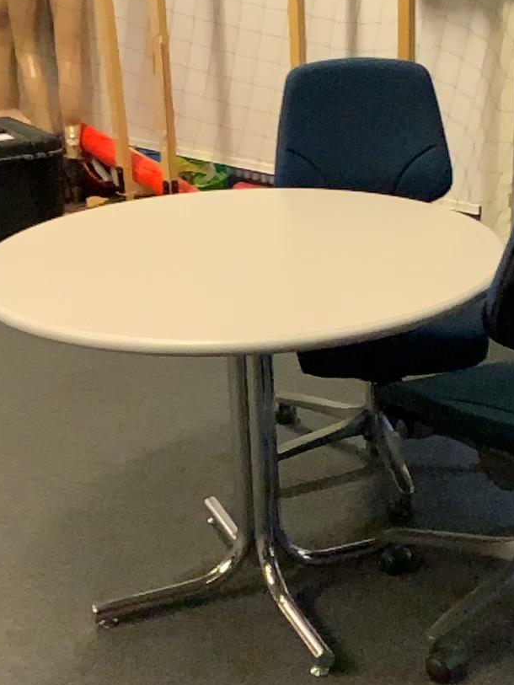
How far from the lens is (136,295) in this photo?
2279mm

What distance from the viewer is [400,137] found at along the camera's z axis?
321 centimetres

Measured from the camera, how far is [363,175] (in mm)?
3213

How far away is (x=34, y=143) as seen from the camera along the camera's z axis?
193 inches

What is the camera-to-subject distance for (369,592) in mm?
2776

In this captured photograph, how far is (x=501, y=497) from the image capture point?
2878 millimetres

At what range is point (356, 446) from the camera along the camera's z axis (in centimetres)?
342

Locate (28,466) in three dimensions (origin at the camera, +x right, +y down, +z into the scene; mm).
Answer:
(-560, 304, 3372)

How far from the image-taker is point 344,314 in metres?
2.15

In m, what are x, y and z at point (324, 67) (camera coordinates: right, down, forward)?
(0.17, -0.67, 3.28)

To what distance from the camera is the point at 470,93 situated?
178 inches
